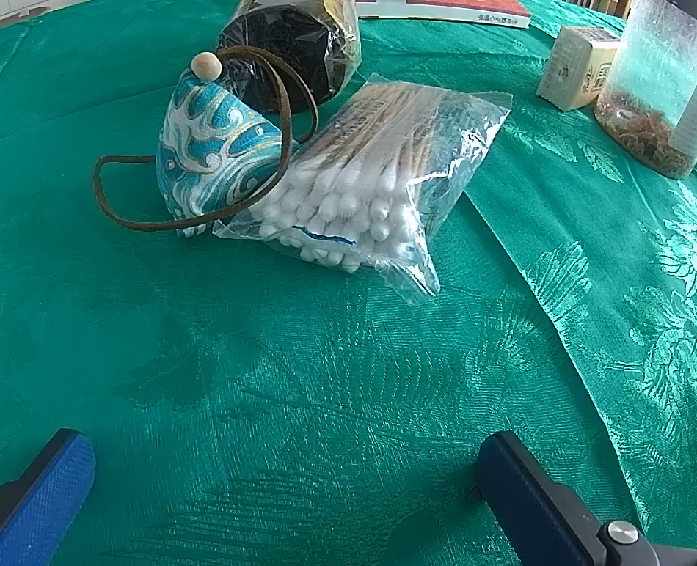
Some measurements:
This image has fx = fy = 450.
Is it the point at (112, 560) or the point at (565, 136) that's farther from the camera?

point at (565, 136)

Do you think the point at (666, 279) or the point at (615, 454) is closer to the camera?

point at (615, 454)

Compute the depth of the point at (171, 125) in camera coordinates. Answer in m.

0.123

